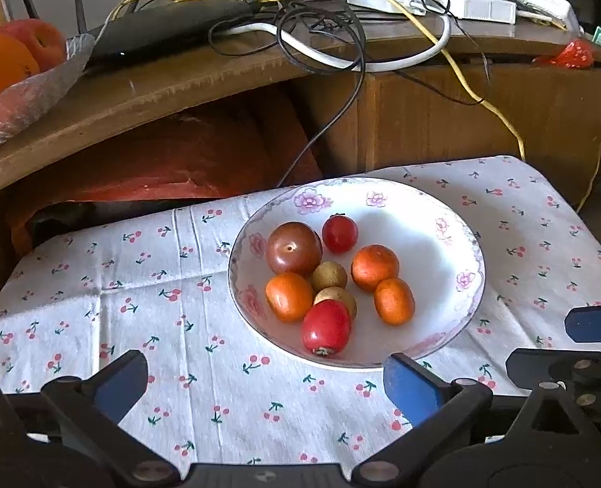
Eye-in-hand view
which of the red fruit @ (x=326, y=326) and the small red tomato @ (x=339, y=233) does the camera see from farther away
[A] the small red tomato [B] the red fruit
[A] the small red tomato
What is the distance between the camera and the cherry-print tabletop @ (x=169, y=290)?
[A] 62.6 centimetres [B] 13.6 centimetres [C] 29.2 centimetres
[C] 29.2 centimetres
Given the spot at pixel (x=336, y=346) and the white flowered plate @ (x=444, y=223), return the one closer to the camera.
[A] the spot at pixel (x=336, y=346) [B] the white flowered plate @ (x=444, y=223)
[A] the spot at pixel (x=336, y=346)
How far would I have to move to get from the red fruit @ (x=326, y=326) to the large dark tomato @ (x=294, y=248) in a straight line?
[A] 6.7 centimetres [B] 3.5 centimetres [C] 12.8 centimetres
[A] 6.7 centimetres
